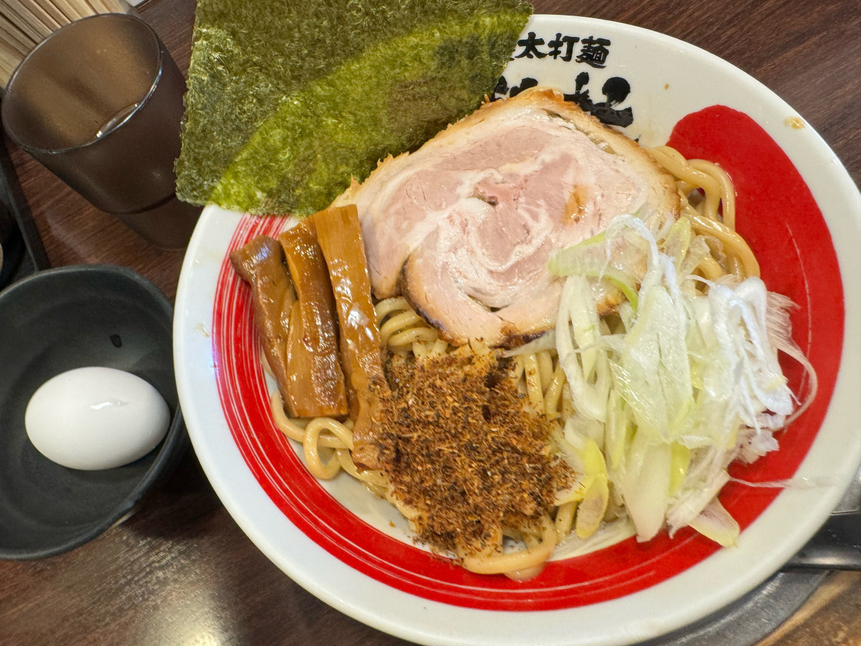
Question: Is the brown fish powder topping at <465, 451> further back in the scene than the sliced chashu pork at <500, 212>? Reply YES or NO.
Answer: NO

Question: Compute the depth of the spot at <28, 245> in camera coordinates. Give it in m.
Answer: 0.313

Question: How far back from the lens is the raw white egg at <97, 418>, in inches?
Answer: 9.8

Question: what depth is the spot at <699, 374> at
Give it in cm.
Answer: 23.0

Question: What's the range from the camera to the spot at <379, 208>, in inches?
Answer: 10.8

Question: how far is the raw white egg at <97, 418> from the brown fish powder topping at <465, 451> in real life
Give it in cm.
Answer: 13.9

